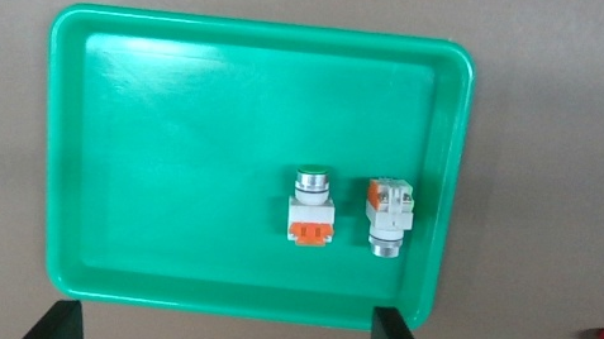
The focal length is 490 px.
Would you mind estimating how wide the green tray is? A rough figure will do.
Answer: 0.34 m.
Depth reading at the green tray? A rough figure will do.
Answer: 0.42 m.
